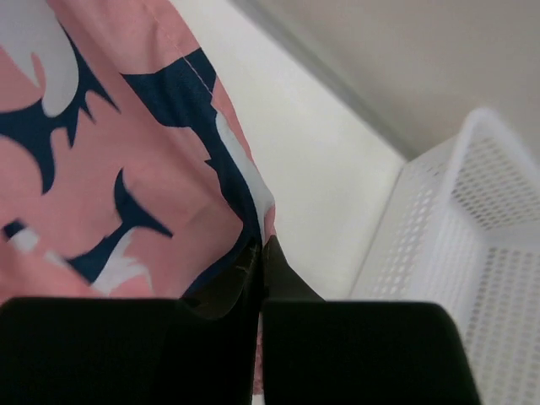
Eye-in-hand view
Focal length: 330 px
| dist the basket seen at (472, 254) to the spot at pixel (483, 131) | 0.21 meters |
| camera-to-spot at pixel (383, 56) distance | 0.34 meters |
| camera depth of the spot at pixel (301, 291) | 0.08 meters |
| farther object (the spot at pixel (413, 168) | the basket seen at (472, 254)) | The basket seen at (472, 254) |
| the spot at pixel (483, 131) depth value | 0.33 meters |
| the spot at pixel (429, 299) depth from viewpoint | 0.42 meters |
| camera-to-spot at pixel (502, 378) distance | 0.39 meters |
